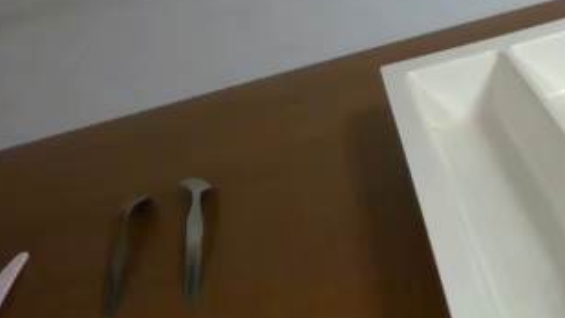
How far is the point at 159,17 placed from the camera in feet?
2.018

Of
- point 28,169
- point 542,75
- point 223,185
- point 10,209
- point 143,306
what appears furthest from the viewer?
point 28,169

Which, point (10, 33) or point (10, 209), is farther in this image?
point (10, 33)

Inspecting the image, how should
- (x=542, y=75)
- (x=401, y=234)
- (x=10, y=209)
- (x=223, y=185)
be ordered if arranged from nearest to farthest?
(x=401, y=234) < (x=542, y=75) < (x=223, y=185) < (x=10, y=209)

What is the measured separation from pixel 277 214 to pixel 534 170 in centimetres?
18.1

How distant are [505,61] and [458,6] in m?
0.194

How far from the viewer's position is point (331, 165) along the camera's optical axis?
1.501 ft

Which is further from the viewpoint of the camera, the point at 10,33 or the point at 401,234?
the point at 10,33

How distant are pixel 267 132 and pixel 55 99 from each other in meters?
0.251

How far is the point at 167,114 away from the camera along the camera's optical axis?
63.8 cm

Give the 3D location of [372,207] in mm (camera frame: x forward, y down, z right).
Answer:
(400, 33, 61)

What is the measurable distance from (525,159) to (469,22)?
26.4 cm

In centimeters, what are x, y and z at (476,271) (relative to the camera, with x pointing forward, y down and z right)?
(25.8, 5.1, 8.8)

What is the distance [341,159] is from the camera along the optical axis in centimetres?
46.1

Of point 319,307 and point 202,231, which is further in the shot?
point 202,231

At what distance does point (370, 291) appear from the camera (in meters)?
0.336

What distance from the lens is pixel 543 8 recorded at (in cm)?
57.4

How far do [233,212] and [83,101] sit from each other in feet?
0.939

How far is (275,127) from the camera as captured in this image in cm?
53.9

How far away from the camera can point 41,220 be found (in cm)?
53.3

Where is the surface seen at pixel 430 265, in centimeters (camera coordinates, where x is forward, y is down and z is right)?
(33.5, 6.2, 8.6)

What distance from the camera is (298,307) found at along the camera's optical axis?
34.5 cm

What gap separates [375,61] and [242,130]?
14.9 centimetres
